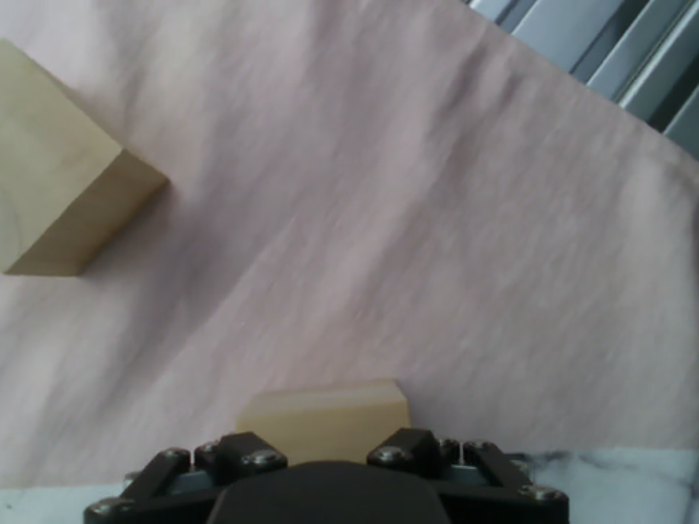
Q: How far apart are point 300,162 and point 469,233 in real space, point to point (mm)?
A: 80 mm
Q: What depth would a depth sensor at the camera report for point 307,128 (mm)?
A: 287 mm
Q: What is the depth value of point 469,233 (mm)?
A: 287 mm
